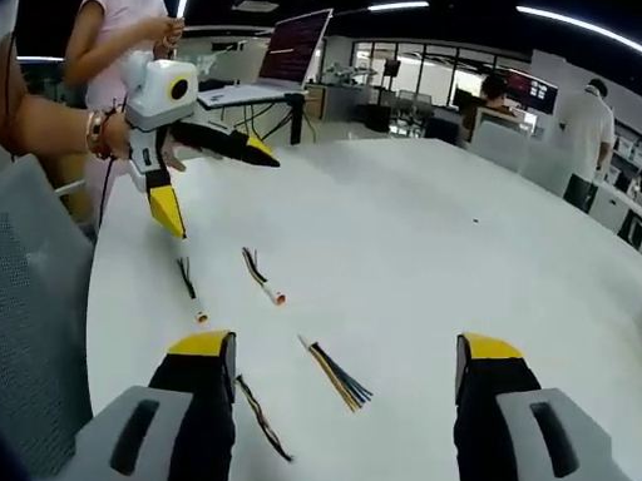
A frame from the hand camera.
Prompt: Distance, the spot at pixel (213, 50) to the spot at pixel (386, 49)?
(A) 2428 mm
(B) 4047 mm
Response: B

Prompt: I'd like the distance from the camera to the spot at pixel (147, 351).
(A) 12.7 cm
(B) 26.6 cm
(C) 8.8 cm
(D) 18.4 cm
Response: D

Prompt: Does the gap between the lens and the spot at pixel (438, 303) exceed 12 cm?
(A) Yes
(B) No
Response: A

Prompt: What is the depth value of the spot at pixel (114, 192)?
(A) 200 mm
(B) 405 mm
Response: B

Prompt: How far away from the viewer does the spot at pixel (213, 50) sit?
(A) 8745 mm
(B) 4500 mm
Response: B

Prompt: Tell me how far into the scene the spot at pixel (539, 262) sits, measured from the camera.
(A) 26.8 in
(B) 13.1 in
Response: B

